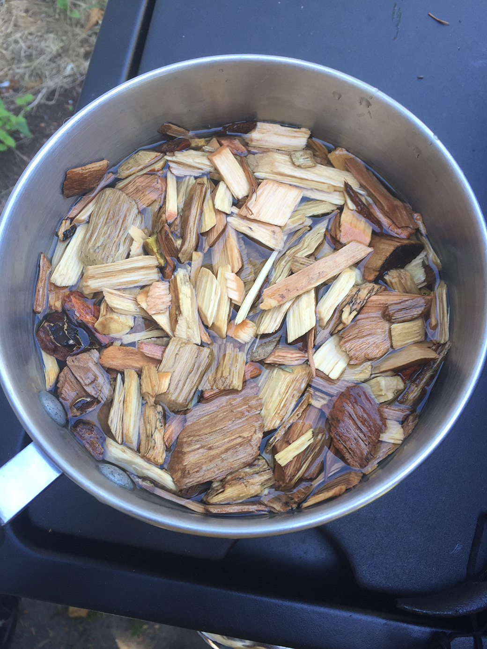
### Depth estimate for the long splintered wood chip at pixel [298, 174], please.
0.211 meters

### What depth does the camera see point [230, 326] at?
0.200 meters

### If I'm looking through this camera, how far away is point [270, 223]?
0.207 meters

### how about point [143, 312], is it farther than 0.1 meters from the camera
yes

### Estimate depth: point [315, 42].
0.213 meters

